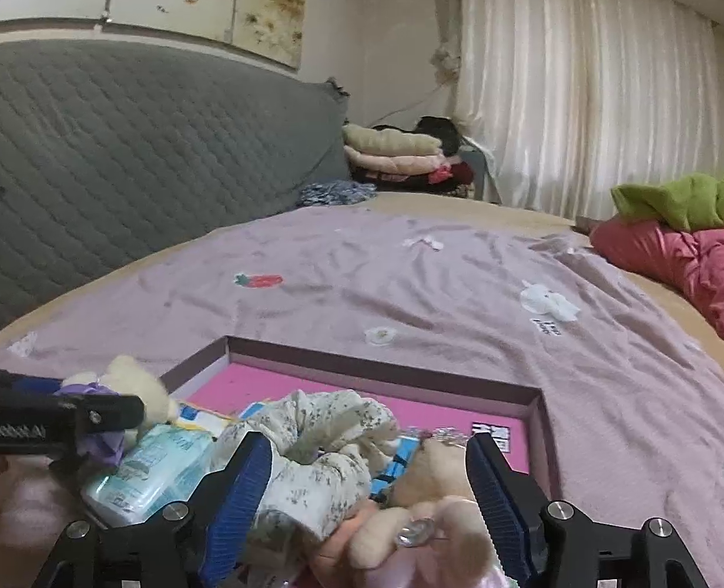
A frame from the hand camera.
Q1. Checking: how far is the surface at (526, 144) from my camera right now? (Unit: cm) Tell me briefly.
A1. The z-distance from the camera to the surface at (526, 144) is 229.7cm.

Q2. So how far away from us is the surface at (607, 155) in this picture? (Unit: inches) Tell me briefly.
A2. Along the camera's viewing axis, the surface at (607, 155) is 81.1in out.

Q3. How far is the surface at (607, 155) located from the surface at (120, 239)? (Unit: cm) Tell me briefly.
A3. A string stretched from the surface at (607, 155) to the surface at (120, 239) would measure 282.7cm.

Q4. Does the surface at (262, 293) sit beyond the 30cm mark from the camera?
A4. Yes

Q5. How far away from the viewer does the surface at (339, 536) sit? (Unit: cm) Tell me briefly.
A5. Measured from the camera, the surface at (339, 536) is 12.6cm away.

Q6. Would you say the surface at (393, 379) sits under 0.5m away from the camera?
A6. Yes

